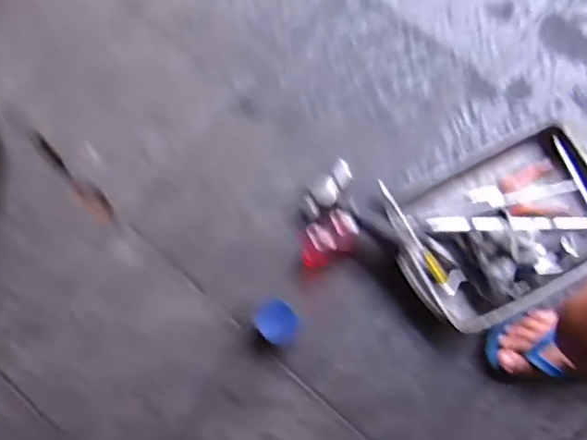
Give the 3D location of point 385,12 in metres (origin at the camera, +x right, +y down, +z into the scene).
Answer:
(0.165, -0.373, 1.075)

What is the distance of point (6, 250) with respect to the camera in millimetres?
972

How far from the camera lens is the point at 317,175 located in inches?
39.38

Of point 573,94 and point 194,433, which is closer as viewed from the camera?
point 194,433

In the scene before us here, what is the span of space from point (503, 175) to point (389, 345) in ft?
1.105

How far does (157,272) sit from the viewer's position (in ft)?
3.184

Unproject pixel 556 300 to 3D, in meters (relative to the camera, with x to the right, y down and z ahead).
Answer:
(0.409, 0.126, 0.920)

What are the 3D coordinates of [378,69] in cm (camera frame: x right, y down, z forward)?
(15.0, -26.4, 105.1)

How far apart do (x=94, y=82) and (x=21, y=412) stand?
547mm

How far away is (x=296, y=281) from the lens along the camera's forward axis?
966 mm

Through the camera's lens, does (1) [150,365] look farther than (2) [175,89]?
No

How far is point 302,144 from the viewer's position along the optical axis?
1.017 meters

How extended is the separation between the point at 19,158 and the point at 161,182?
236mm

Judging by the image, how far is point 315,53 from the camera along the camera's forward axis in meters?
1.074

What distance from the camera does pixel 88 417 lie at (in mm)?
916

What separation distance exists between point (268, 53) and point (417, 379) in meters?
0.612

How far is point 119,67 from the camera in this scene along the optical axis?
1.065m

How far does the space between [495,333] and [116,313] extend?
58.8 cm

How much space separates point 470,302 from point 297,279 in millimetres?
276

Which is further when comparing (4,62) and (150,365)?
(4,62)

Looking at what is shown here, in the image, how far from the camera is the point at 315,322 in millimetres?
947
